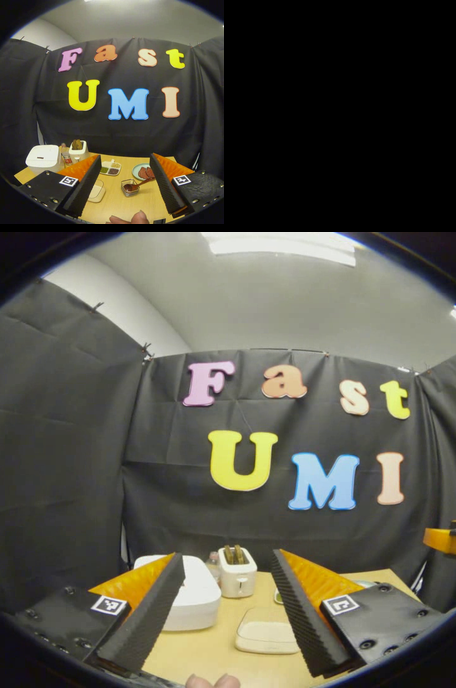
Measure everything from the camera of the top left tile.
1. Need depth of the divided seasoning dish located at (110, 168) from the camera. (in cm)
61.3 cm
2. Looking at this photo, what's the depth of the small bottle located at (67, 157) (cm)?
61.5 cm
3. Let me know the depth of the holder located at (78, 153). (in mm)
611 mm
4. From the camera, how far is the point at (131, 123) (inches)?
32.2 in
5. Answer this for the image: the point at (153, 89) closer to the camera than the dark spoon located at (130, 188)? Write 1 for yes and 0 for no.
0
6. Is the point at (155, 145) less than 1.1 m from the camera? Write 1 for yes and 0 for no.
1
